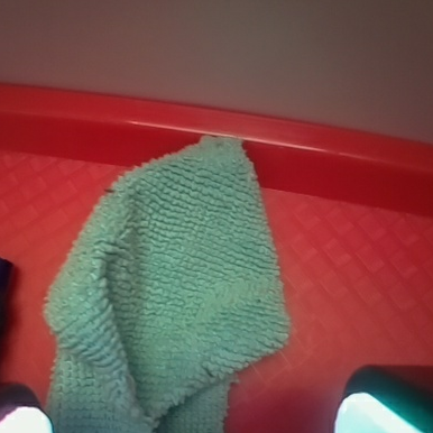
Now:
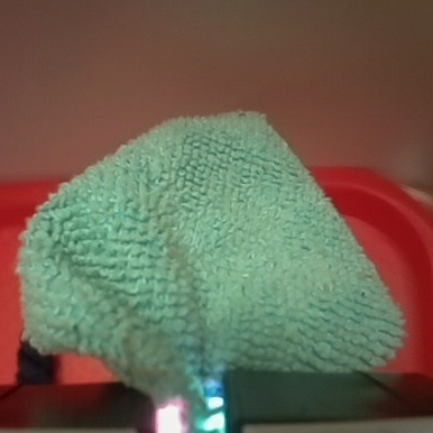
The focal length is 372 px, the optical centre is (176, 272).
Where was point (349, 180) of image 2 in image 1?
out of view
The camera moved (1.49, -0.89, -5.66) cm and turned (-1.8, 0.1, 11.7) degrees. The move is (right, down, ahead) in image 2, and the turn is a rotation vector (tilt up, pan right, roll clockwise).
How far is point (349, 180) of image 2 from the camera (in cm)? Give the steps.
Match in image 1: out of view, so can't triangulate
Depth ≈ 17.1 cm
